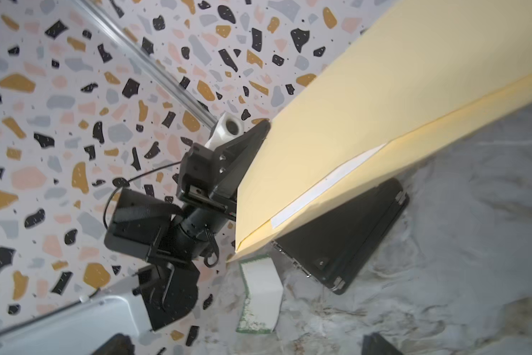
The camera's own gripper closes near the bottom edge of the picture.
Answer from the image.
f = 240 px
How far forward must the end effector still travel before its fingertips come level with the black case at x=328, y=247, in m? 0.286 meters
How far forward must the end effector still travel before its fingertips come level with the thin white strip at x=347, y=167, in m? 0.081 meters
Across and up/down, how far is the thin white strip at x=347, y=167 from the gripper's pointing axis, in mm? Right: 60 millimeters, up: 43 millimeters
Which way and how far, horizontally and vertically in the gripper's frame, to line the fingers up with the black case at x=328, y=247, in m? Right: 0.137 meters, down: 0.157 meters
